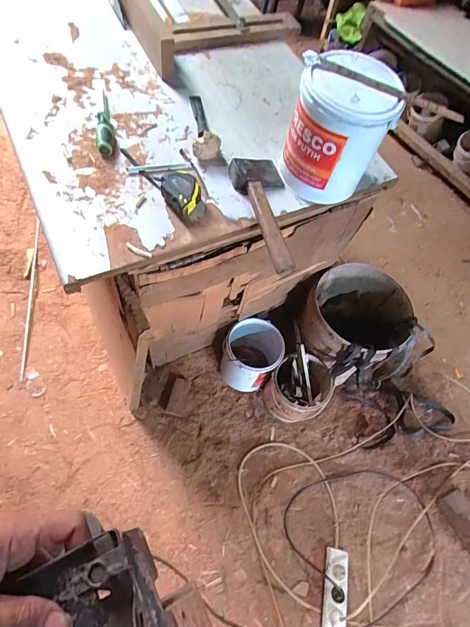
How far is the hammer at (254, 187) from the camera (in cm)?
70.9
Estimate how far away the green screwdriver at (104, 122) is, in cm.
77.5
